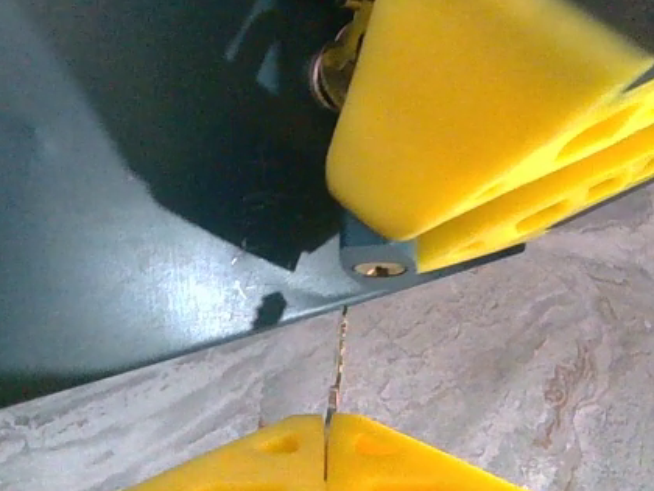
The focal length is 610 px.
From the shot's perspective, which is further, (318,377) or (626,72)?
(318,377)

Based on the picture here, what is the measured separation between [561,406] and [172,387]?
0.589 feet

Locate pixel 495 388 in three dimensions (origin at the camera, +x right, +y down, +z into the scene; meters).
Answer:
(0.073, 0.062, 0.270)

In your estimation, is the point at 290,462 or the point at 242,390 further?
the point at 242,390

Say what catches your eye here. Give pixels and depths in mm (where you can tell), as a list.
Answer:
- dark box (44, 128)
- key (341, 349)
- padlock (368, 256)
- marble worktop (511, 362): 286 mm

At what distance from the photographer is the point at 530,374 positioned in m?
0.286

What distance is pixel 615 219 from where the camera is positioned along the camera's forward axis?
425mm

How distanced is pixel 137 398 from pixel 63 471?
3.1cm

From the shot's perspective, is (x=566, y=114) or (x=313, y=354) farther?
(x=313, y=354)

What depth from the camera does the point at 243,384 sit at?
214 millimetres

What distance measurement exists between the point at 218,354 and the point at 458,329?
0.118 metres

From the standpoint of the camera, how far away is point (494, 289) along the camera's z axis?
0.313 metres

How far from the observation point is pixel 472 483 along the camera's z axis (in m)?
0.071

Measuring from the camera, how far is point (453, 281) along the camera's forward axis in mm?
303

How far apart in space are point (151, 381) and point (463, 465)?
14.4 cm

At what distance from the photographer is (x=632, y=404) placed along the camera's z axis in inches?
12.13

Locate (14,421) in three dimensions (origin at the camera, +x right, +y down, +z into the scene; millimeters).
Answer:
(-89, 50, 172)

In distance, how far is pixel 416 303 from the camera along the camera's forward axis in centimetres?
28.1
